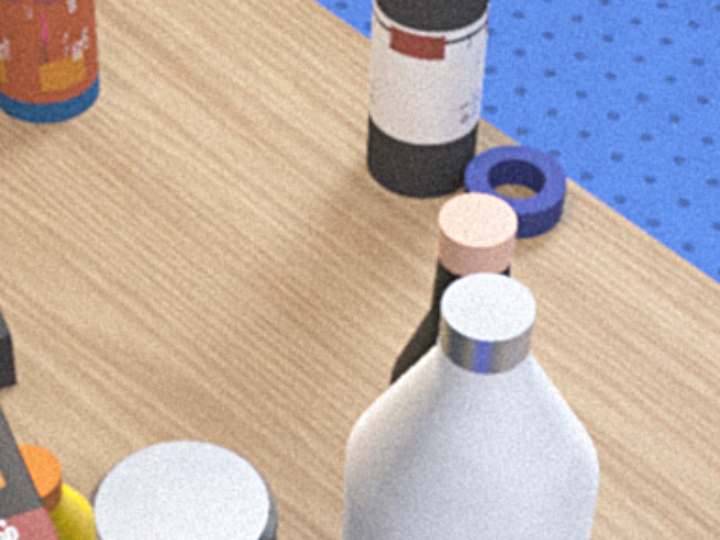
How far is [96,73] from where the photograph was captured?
4.074 ft

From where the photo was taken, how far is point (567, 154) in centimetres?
214.1

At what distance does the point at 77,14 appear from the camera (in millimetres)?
1196

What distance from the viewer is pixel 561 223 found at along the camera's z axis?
1.194m

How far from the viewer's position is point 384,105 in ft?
3.838

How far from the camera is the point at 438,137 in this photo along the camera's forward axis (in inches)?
46.19

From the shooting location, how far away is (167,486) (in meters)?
1.011
